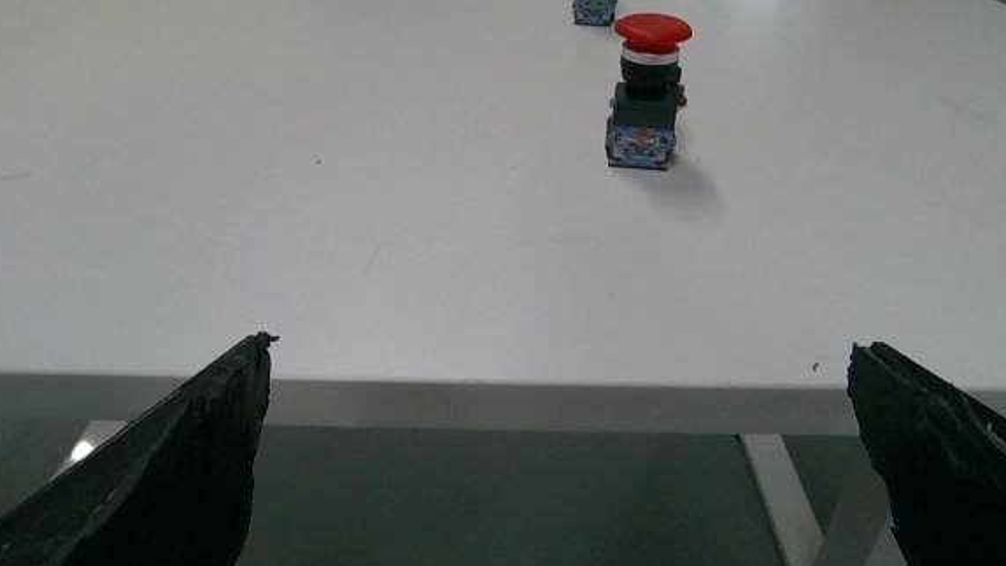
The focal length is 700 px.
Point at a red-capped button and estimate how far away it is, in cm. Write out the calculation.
Pixel: (651, 32)
Opposite edges: (619, 33), (691, 33)
Apparent size = 691 − 619 = 72 px
Physical size ≈ 3.5 cm
Depth = focal length × physical size ÷ apparent size = 700 × 3.5 ÷ 72 = 34.0 cm
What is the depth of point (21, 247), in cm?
31.4
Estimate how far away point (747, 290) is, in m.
0.286
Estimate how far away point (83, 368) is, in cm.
24.9
